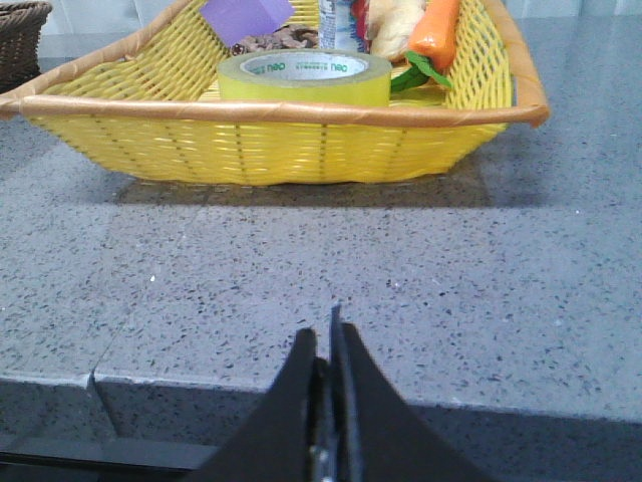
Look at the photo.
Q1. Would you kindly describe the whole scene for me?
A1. A yellow basket with a tan rim sits on a speckled grey surface, holding a roll of yellow-green tape, an orange carrot-like item and several other objects. Part of a dark brown woven basket shows at the upper left. A dark gripper reaches in from the bottom of the view.

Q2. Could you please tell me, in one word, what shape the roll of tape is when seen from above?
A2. Round

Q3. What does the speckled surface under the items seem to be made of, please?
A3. It seems to be made of stone, such as granite.

Q4. The spot at <285, 316> closer than 32 centimetres to the lens?
A4. Yes.

